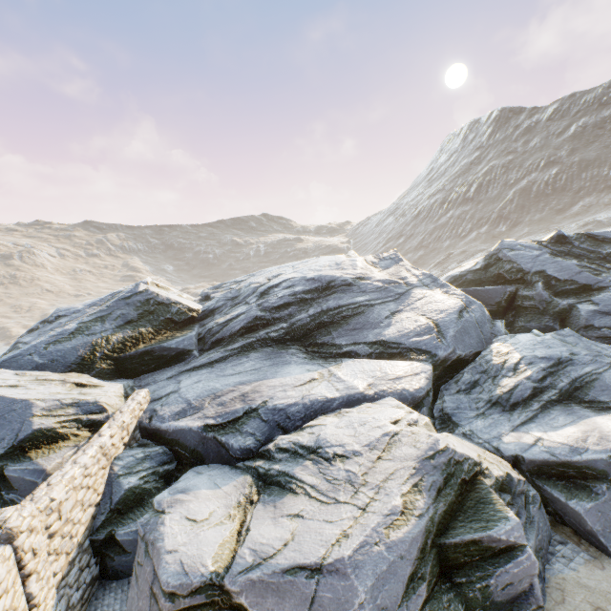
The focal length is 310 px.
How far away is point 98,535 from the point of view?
7152 millimetres

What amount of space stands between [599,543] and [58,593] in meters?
11.5

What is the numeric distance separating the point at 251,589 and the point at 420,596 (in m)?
2.37

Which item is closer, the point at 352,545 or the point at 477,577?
the point at 352,545

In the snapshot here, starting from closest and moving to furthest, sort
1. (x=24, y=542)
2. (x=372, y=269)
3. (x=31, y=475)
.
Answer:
(x=24, y=542)
(x=31, y=475)
(x=372, y=269)

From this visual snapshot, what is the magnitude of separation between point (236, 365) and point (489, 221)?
79.9 metres

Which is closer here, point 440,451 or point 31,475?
point 440,451

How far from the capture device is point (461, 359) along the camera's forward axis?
11617mm

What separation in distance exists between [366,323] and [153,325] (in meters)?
10.3

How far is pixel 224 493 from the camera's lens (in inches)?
275

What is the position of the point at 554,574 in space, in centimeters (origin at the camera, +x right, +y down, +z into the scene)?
(534, 577, 655)

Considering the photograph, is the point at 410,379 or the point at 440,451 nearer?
the point at 440,451

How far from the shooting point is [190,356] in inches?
544

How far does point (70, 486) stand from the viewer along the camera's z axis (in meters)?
6.61

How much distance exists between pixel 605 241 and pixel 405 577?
64.1 feet

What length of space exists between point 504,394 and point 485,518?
6.05m

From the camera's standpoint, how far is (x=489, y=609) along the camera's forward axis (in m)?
4.69

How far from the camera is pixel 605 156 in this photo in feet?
210

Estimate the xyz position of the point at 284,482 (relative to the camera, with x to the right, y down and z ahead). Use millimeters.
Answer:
(-437, 3770, 6504)

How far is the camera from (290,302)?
14.8 meters

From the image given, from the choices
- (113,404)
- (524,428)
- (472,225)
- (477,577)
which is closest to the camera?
(477,577)

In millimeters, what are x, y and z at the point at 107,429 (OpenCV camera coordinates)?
(-5578, 3481, 8602)

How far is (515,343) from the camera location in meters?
12.0
